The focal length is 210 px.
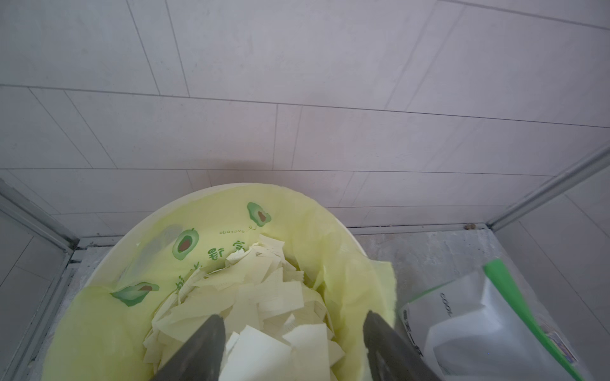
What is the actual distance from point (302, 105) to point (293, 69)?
0.167 feet

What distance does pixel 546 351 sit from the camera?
23.0cm

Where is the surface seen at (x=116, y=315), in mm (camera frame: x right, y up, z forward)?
(-166, -99, 195)

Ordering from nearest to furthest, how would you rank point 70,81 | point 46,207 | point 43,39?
point 43,39 → point 70,81 → point 46,207

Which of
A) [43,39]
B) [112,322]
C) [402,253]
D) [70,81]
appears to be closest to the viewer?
[112,322]

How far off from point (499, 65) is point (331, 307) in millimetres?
389

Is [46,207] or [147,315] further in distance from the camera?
[46,207]

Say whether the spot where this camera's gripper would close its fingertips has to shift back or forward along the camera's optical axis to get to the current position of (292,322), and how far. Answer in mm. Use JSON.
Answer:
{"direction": "forward", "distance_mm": 155}

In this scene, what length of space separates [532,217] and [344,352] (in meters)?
0.715

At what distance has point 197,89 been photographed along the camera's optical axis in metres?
0.291

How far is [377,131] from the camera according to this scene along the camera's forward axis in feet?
1.206

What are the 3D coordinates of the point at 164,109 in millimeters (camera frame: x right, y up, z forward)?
(-190, 121, 305)

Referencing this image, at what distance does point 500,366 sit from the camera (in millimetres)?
276

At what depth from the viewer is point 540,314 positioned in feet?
1.732

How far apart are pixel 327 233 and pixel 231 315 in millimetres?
147

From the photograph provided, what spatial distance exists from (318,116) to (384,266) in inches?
9.09

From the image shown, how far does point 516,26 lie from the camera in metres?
0.262

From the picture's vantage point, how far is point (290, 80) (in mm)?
291

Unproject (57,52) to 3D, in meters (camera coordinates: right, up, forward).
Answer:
(-0.275, 0.161, 0.245)

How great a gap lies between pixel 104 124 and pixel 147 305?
0.254m

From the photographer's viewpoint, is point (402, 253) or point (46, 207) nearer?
point (46, 207)

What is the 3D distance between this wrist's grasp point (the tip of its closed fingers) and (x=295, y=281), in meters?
0.206

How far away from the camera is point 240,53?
0.263m

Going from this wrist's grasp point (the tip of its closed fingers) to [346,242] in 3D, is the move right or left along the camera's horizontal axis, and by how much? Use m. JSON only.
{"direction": "right", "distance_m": 0.052}

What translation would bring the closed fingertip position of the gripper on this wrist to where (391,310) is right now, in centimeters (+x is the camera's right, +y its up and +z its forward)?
(8.6, -4.3, 9.6)

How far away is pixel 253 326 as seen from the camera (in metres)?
0.242

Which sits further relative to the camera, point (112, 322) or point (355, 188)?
point (355, 188)
